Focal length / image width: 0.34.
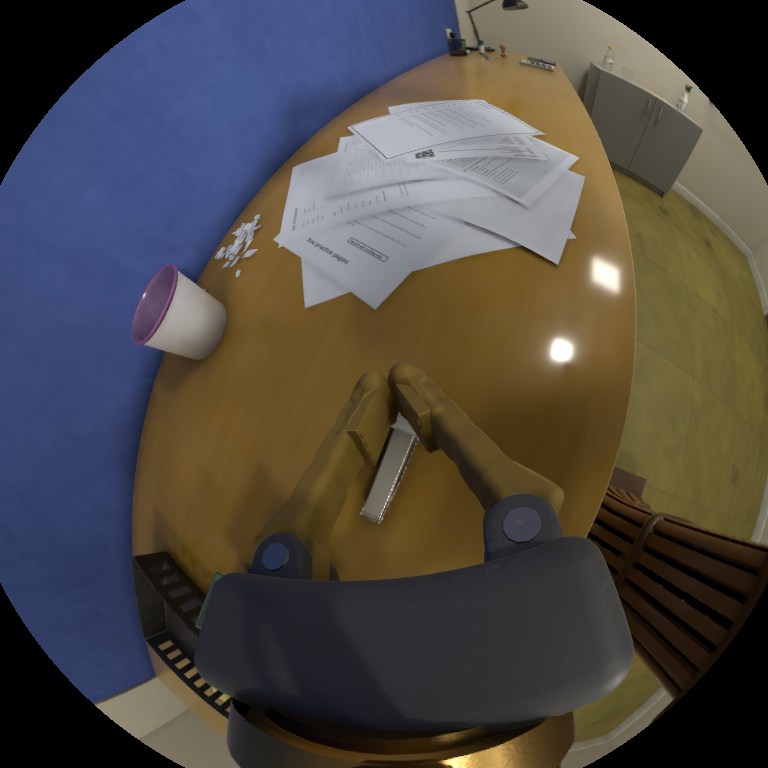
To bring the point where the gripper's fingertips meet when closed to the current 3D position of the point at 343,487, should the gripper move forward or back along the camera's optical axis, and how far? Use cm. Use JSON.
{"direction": "back", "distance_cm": 4.3}

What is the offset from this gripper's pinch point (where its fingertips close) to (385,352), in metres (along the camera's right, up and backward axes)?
(-0.003, 0.029, -0.079)

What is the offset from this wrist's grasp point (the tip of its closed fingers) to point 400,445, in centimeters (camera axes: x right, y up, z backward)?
(0.6, -3.8, -3.3)

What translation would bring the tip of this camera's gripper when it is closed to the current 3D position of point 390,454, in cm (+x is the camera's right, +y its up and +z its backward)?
(0.0, -4.5, -3.5)

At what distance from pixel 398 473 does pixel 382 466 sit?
1.2 cm

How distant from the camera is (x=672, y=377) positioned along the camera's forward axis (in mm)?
681

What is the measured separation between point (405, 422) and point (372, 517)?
0.254 ft

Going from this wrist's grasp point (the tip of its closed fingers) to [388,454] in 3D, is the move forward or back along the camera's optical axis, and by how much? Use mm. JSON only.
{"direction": "forward", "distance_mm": 35}

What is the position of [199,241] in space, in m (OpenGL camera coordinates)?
(-0.280, 0.216, -0.284)

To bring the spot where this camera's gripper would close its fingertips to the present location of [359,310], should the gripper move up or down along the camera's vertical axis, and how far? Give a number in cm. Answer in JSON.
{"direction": "up", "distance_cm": 6.9}

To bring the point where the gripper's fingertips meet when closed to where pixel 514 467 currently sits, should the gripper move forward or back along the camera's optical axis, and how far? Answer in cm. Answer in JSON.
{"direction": "back", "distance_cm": 7.3}

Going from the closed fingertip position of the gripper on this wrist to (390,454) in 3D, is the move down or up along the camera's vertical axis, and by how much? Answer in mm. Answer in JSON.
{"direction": "down", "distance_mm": 45}

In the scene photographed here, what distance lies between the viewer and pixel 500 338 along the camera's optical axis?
0.640 feet

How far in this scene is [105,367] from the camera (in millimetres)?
207

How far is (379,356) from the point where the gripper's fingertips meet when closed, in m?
0.08

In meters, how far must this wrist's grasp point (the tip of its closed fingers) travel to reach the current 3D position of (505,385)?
0.10

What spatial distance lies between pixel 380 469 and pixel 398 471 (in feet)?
0.04

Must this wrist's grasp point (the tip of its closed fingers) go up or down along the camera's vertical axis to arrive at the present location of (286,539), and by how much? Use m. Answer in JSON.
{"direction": "down", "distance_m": 0.042}

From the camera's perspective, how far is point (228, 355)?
25.7 cm

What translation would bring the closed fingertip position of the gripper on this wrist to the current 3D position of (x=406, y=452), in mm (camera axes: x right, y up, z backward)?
(10, -42, -32)
